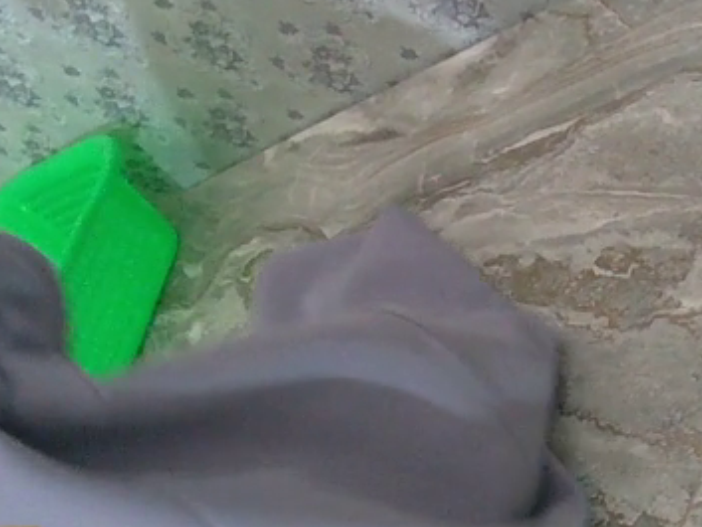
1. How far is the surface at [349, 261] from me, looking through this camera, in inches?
18.9 in.
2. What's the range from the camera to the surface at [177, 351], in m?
0.596 m.
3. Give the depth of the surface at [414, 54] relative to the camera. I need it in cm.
55.3 cm.
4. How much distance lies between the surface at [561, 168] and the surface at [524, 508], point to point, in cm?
19.4 cm.
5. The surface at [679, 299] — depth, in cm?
32.7 cm.
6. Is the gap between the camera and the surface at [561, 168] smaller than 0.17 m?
No.
